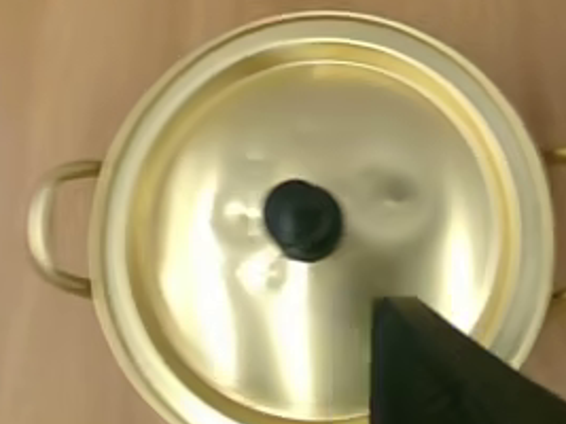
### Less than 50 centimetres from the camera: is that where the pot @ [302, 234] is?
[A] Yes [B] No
[A] Yes

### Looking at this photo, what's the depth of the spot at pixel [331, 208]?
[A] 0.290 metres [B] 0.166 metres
[A] 0.290 metres

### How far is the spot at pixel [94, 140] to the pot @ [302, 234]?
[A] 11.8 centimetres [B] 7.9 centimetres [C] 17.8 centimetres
[C] 17.8 centimetres

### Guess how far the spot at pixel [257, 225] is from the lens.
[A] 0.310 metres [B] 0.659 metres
[A] 0.310 metres

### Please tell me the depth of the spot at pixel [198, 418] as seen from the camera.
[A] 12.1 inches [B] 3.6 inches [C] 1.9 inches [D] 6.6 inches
[A] 12.1 inches

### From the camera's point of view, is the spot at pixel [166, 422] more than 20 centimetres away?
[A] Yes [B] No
[A] Yes

